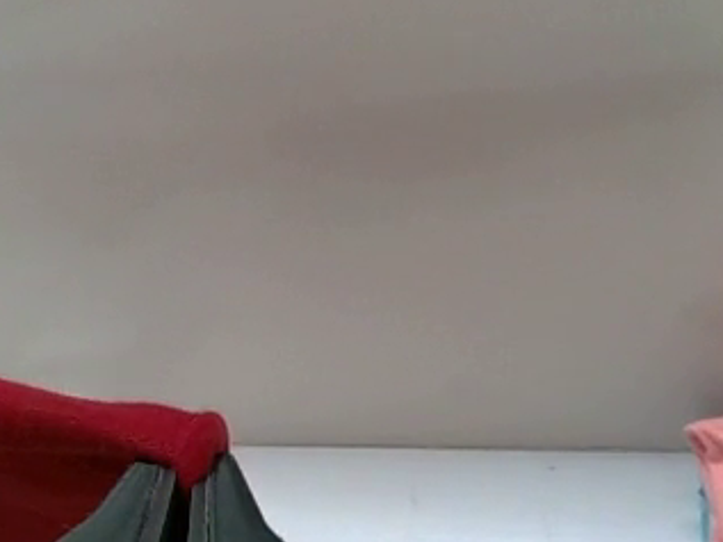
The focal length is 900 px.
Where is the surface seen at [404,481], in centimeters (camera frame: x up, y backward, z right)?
(-21.3, -90.2, 4.3)

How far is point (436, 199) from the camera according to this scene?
0.744 metres

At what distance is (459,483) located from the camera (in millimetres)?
886

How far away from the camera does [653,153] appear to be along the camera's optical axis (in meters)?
0.689

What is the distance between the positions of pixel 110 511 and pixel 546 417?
79.2 cm

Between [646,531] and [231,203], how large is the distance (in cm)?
46.0

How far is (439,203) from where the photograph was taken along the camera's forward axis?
74.7cm

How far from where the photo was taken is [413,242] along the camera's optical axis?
0.774 metres

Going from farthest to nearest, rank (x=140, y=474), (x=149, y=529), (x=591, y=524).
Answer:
(x=591, y=524) > (x=140, y=474) > (x=149, y=529)

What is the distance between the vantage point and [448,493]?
2.883ft

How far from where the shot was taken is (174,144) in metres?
0.760

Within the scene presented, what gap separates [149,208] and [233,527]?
0.731m

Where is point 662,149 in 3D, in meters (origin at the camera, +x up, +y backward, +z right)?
(0.084, -0.687, 0.211)

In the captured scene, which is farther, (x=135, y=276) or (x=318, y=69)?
(x=135, y=276)

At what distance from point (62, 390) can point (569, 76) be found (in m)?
0.664

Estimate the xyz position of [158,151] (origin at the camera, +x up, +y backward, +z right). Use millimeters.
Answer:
(102, -766, -175)

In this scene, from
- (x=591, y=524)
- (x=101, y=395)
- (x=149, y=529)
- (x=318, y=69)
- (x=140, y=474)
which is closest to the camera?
(x=149, y=529)

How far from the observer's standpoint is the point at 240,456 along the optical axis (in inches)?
38.62

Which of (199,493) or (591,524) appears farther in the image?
(591,524)

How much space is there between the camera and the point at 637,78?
2.161ft

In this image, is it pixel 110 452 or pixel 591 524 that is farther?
pixel 591 524

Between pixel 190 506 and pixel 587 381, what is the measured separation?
0.751 metres

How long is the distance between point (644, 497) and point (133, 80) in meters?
0.575
